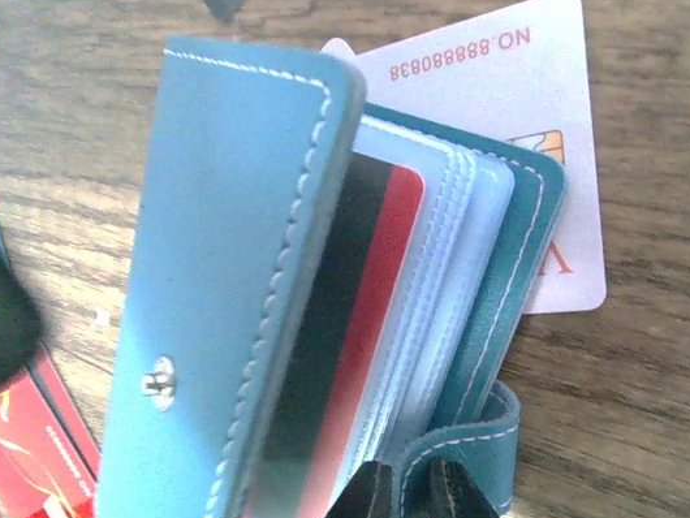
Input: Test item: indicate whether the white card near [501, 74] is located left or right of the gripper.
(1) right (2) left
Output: 1
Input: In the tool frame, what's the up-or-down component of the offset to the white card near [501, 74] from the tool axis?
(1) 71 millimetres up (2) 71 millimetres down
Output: 1
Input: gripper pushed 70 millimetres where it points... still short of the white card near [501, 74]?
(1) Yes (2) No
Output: 2
